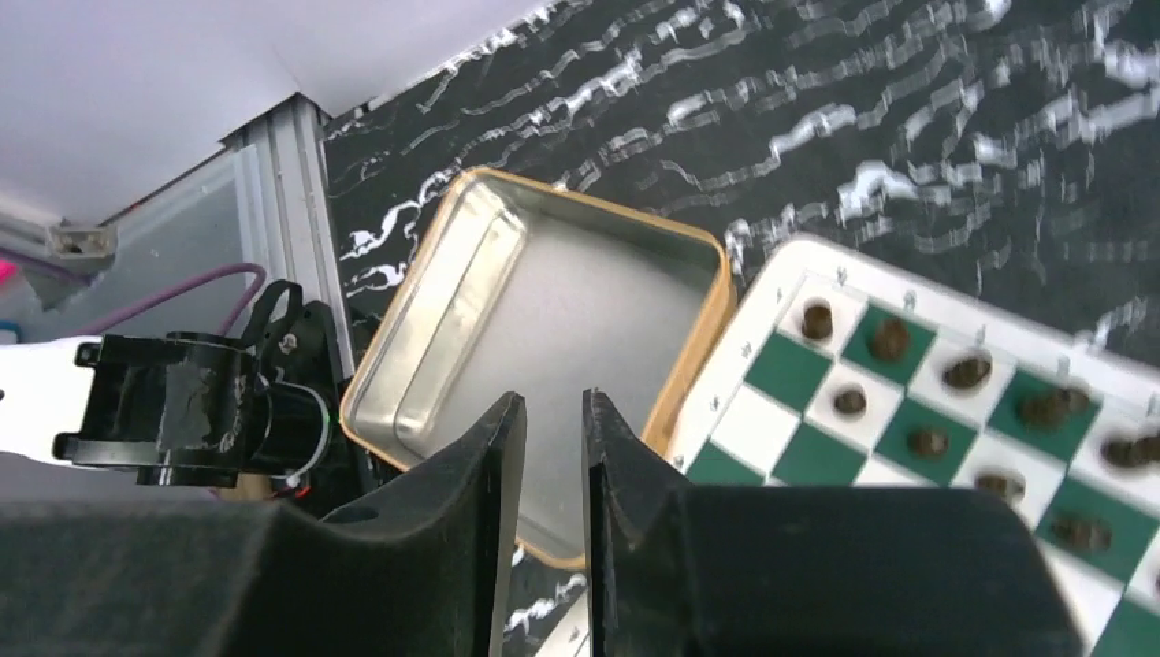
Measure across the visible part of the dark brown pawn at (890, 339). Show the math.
Real size ≈ 2.3 cm
Edges: (881, 360), (900, 321)
Size in the image = √((900 − 881)² + (360 − 321)²) = 43 px
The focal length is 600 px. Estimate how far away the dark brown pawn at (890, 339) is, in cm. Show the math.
Depth = focal length × real size / size in the image = 600 × 2.3 / 43 = 32.1 cm
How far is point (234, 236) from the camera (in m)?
0.520
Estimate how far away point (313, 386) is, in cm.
43.0
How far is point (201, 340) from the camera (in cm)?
32.4
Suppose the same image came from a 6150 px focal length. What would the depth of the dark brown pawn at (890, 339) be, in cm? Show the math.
Depth = focal length × real size / size in the image = 6150 × 2.3 / 43 = 329.0 cm
